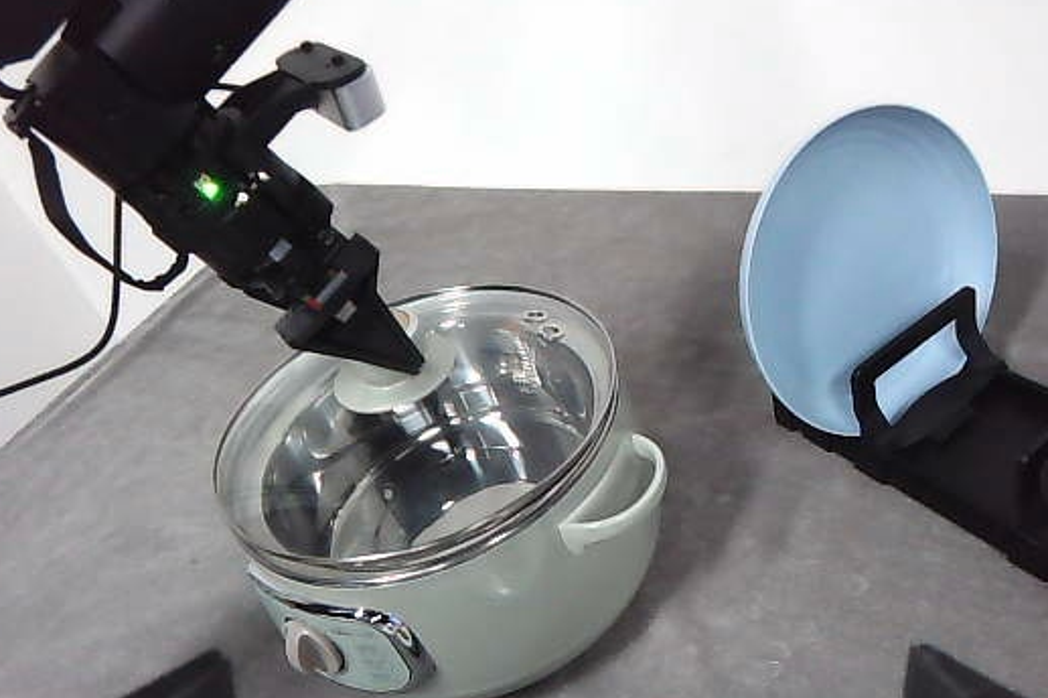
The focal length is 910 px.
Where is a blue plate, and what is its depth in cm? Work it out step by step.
Pixel: (872, 226)
Opposite edges: (755, 355), (976, 162)
Size in the image = √((976 - 755)² + (355 - 162)²) = 293 px
True size ≈ 19.3 cm
Depth = focal length × true size / size in the image = 910 × 19.3 / 293 = 59.9 cm
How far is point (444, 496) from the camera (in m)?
0.638
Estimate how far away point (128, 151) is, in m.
0.370
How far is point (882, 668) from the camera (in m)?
0.498
